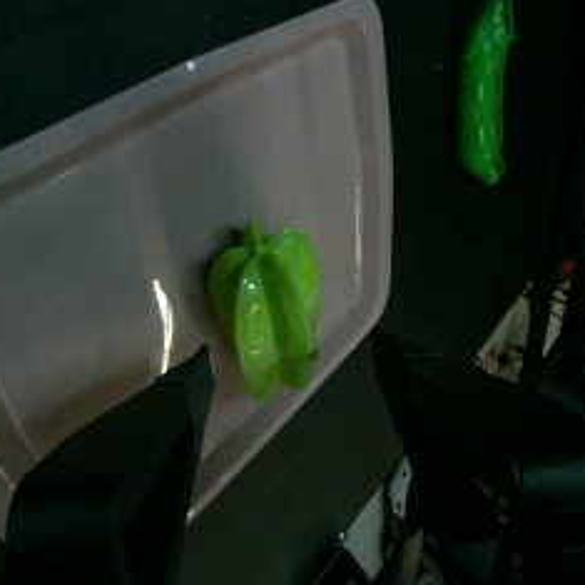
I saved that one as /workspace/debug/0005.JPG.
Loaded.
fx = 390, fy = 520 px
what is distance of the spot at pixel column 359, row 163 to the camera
around 23.2 cm

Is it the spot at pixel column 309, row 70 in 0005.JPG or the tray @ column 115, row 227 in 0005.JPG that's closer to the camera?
the tray @ column 115, row 227 in 0005.JPG

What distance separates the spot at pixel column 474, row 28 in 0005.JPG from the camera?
around 25.3 cm

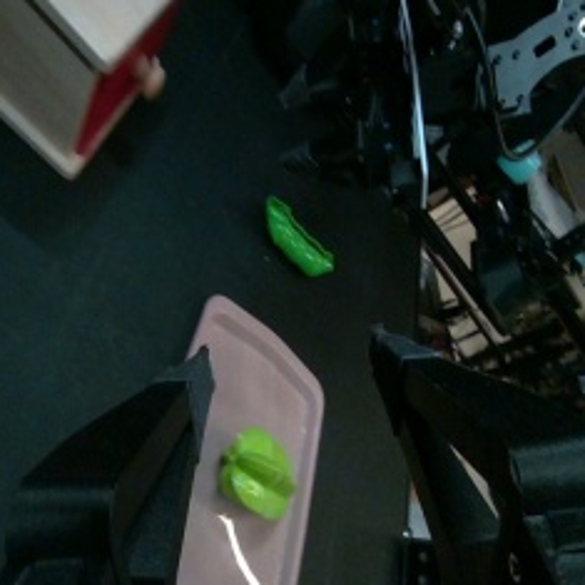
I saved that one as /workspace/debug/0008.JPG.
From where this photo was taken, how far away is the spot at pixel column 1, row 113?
around 27.8 cm

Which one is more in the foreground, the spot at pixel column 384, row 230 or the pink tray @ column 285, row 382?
the pink tray @ column 285, row 382

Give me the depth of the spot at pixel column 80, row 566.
around 6.8 cm

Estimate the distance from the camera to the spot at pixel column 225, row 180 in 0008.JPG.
around 41.0 cm

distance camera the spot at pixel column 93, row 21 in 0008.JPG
around 23.3 cm

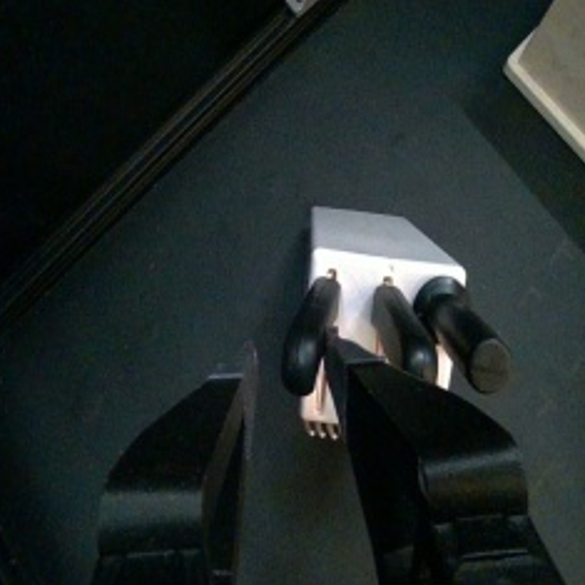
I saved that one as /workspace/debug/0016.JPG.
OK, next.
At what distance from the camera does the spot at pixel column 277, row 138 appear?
around 35.5 cm

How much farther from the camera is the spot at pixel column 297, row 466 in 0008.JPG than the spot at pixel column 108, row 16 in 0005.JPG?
23.9 cm

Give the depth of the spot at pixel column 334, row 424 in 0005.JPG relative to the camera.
around 29.1 cm

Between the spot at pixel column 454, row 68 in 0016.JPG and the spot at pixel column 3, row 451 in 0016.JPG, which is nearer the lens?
the spot at pixel column 3, row 451 in 0016.JPG

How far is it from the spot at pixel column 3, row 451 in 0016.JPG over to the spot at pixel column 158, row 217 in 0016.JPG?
around 19.0 cm

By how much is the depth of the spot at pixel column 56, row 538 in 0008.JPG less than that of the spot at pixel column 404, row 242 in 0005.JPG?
22.1 cm

